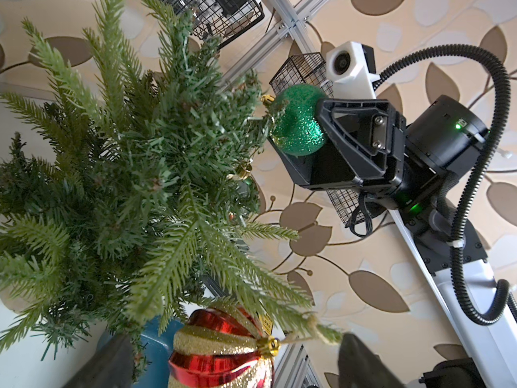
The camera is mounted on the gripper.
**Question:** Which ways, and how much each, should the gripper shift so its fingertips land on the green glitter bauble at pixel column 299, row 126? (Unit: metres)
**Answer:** 0.056 m to the right, 0.033 m up and 0.176 m forward, relative to the hand.

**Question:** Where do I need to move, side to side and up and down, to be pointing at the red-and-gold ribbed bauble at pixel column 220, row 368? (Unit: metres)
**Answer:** Approximately 0.010 m to the left and 0.070 m down.

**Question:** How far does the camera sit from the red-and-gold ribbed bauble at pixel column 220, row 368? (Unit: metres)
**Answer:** Close to 0.160 m.

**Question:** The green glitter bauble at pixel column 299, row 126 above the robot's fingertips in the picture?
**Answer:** Yes.

